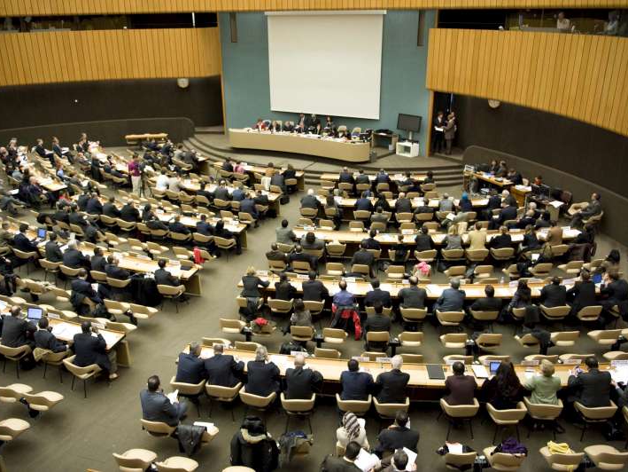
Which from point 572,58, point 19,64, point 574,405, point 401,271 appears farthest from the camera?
point 19,64

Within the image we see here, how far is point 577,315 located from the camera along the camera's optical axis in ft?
33.8

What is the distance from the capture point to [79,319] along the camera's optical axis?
33.7ft

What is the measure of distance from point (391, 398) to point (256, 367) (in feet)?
6.61

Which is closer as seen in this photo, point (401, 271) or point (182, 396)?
point (182, 396)

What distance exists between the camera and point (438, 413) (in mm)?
8804

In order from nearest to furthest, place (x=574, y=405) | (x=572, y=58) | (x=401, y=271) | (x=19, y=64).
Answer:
(x=574, y=405), (x=401, y=271), (x=572, y=58), (x=19, y=64)

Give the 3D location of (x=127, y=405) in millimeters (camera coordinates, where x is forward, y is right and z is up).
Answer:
(9077, -3090, -2789)

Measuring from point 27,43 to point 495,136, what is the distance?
19171 millimetres

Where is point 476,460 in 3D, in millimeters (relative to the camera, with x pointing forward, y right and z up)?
(7094, 2068, -2867)

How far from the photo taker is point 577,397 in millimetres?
8128

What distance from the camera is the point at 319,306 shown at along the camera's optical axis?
34.6 feet

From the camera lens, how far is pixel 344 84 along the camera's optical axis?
23090 mm

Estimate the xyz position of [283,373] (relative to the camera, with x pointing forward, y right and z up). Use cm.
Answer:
(855, -47, -212)

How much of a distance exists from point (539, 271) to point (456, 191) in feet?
25.2

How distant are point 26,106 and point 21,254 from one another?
1482cm

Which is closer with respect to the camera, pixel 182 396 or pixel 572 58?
pixel 182 396

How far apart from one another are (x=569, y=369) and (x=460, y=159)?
1375 centimetres

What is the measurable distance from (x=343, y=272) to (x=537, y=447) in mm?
5529

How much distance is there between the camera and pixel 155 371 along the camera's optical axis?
9.90 m

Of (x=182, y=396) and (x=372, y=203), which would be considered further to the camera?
(x=372, y=203)

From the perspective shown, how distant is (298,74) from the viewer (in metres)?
24.0

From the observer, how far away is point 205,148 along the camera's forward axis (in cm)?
2427
